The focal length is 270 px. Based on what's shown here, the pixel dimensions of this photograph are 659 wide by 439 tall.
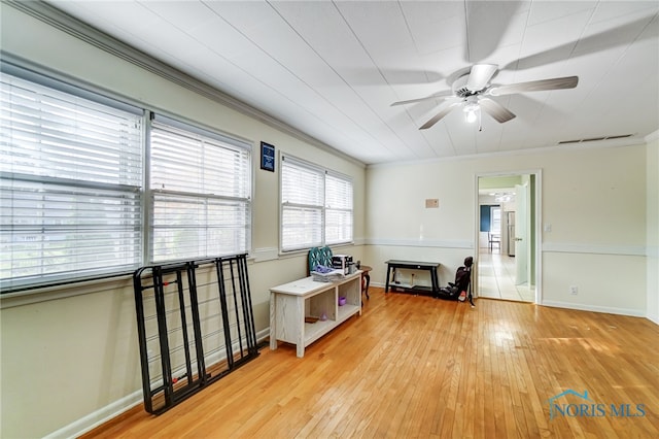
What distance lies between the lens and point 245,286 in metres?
2.75

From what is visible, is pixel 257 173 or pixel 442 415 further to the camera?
pixel 257 173

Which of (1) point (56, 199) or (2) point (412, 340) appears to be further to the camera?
(2) point (412, 340)

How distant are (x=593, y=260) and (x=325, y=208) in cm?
410

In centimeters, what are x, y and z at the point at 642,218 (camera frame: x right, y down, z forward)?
(442, -1, 386)

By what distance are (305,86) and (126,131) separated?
1.44m

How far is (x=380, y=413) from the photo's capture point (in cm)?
189

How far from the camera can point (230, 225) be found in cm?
274

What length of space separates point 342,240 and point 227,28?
3.68 metres

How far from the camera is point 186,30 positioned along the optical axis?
1729mm

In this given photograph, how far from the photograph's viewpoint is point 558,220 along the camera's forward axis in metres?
4.29

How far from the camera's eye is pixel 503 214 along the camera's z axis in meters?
11.5

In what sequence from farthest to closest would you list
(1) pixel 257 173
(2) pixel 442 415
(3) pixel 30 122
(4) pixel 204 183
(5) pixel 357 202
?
1. (5) pixel 357 202
2. (1) pixel 257 173
3. (4) pixel 204 183
4. (2) pixel 442 415
5. (3) pixel 30 122

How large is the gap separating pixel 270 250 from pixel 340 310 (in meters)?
1.28

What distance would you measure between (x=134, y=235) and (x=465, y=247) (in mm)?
4809

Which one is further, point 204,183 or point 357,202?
point 357,202

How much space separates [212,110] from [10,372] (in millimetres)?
2191

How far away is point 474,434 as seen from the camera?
1693 millimetres

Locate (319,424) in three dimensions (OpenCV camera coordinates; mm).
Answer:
(-63, 1326, 1774)

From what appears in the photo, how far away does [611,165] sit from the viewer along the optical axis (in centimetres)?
402

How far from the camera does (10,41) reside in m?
1.43

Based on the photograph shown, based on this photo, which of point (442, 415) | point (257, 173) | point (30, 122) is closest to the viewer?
point (30, 122)

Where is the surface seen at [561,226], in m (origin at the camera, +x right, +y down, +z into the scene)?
(3.63, 0.10, 4.27)
